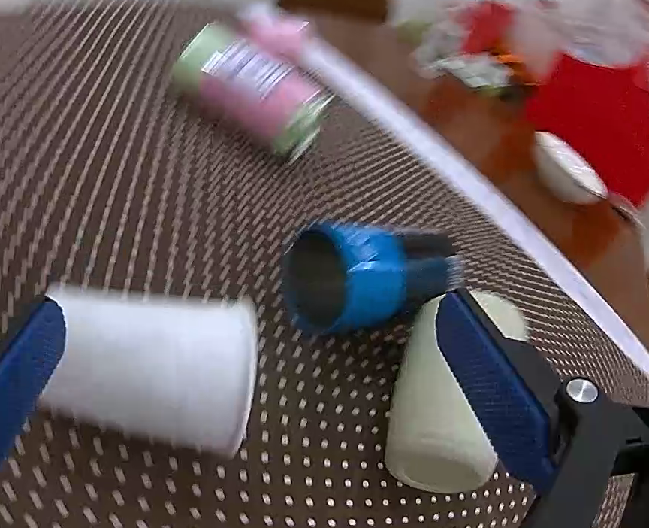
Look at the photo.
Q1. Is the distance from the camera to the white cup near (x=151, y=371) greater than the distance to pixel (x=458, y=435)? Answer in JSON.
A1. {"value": false}

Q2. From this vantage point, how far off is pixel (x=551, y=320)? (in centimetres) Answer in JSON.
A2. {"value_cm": 45.4}

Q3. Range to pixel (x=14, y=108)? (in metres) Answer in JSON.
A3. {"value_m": 0.281}

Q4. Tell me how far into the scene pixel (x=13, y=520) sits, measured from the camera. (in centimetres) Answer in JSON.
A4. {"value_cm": 14.4}

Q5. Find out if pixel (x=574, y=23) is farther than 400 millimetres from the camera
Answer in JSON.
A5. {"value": true}

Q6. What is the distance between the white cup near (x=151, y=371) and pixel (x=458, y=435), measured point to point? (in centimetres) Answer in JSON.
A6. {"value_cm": 15.7}

